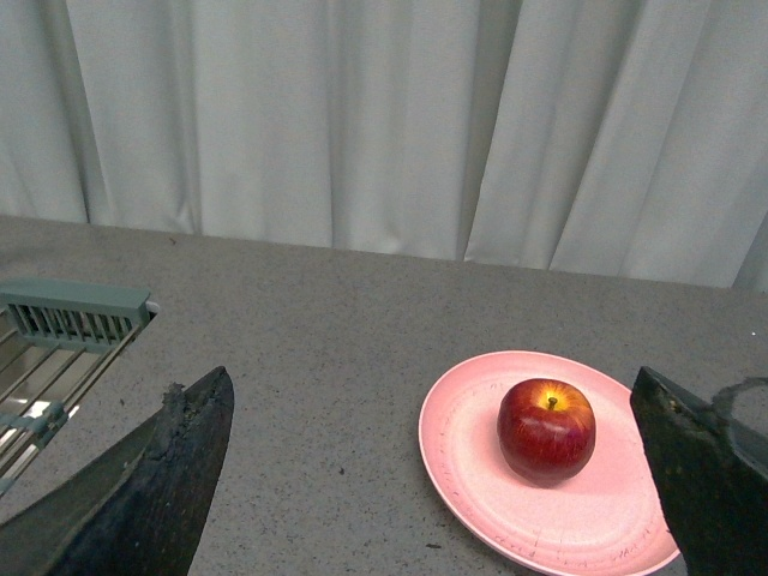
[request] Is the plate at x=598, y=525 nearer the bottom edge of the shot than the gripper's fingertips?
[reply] yes
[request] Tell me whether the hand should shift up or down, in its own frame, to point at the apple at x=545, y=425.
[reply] down
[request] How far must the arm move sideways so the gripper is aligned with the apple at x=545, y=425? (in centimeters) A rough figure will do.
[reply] right: 11 cm
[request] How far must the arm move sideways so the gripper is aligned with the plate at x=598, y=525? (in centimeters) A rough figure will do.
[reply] right: 16 cm
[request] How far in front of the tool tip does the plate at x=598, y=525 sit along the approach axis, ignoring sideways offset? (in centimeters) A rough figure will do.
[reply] roughly 15 cm
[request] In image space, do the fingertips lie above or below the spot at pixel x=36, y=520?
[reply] above
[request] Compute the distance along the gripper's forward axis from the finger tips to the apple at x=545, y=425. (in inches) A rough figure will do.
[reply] roughly 7 in
